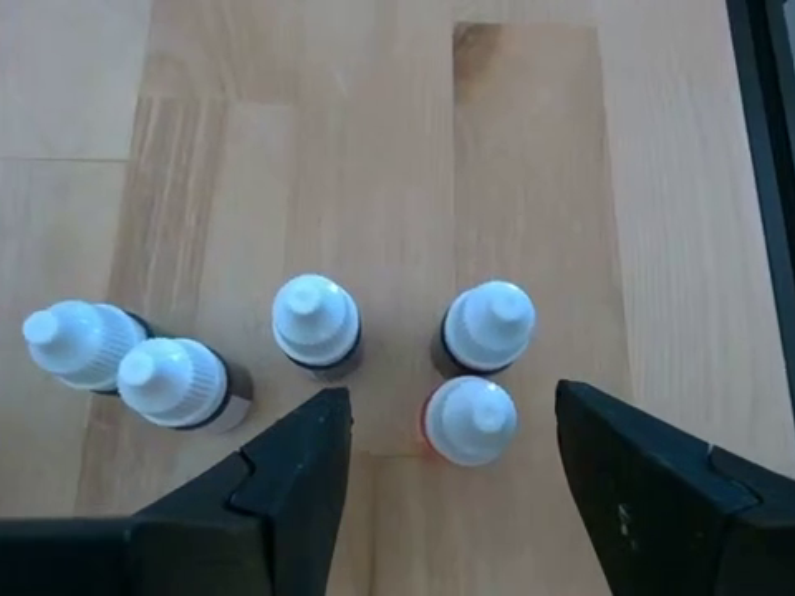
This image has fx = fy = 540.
camera proximity the orange bottle vs the black frame rail ... The orange bottle.
width across the orange bottle ... 1.7 cm.
